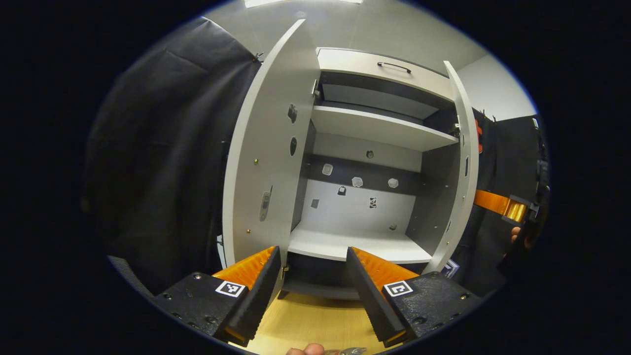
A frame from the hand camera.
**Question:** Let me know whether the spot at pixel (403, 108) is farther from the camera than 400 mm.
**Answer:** Yes.

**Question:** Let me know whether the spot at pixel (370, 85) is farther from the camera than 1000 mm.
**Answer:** No.

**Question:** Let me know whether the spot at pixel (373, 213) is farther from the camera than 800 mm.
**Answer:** No.

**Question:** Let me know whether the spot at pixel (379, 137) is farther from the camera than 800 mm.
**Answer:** No.

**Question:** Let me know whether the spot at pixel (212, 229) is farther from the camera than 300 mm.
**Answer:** Yes.

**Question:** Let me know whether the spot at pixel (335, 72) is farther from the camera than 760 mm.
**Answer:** No.

